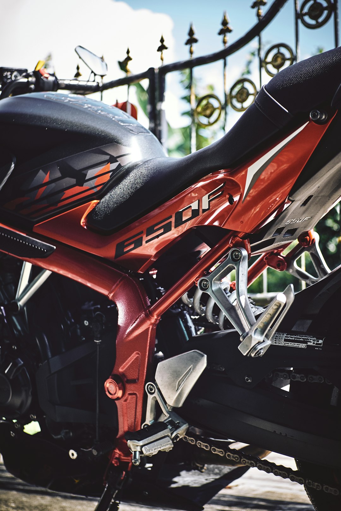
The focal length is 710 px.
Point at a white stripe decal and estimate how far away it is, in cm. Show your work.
Pixel: (266, 158)
Edges: (242, 198), (306, 122)
Span in the image = sqrt((306 - 242)^2 + (198 - 122)^2) = 99 px
Real span: about 15.7 cm
Depth = focal length * real span / span in the image = 710 * 15.7 / 99 = 112.6 cm
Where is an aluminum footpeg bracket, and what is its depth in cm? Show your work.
Pixel: (166, 398)
Edges: (138, 464), (193, 349)
Span in the image = sqrt((193 - 138)^2 + (464 - 349)^2) = 127 px
Real span: about 21.5 cm
Depth = focal length * real span / span in the image = 710 * 21.5 / 127 = 120.2 cm
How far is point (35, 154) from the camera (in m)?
1.377
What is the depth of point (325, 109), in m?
1.069
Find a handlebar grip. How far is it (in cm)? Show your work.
Pixel: (79, 85)
Edges: (57, 84), (99, 88)
Span in the image = sqrt((99 - 57)^2 + (88 - 84)^2) = 42 px
Real span: about 10.2 cm
Depth = focal length * real span / span in the image = 710 * 10.2 / 42 = 172.4 cm
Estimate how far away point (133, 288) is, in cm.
127.6
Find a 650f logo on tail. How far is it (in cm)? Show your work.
Pixel: (169, 223)
Edges: (115, 253), (223, 191)
Span in the image = sqrt((223 - 115)^2 + (253 - 191)^2) = 125 px
Real span: about 21.4 cm
Depth = focal length * real span / span in the image = 710 * 21.4 / 125 = 121.6 cm
